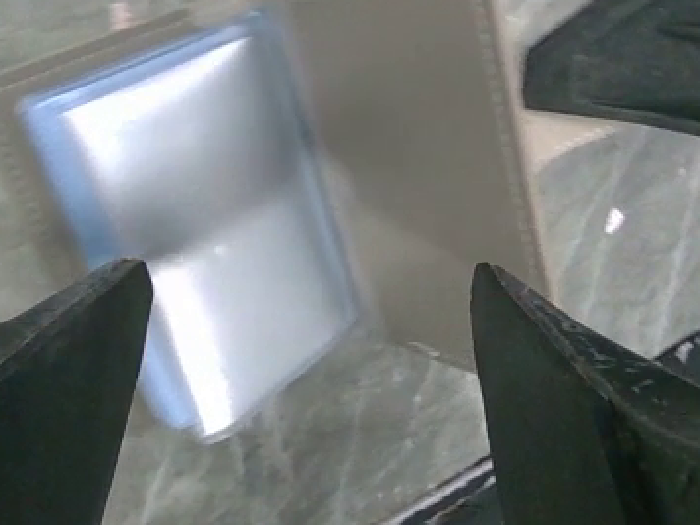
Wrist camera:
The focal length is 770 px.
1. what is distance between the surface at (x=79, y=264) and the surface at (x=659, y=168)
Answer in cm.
It's about 23.1cm.
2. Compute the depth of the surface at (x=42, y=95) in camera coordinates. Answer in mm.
I'd estimate 176mm.
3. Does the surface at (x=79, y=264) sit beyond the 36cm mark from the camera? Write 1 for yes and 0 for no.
0
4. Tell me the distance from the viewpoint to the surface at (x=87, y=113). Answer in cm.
Roughly 17.4cm from the viewpoint.
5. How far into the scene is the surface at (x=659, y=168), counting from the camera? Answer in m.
Its depth is about 0.314m.
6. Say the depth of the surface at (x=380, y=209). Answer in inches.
Looks like 8.2in.
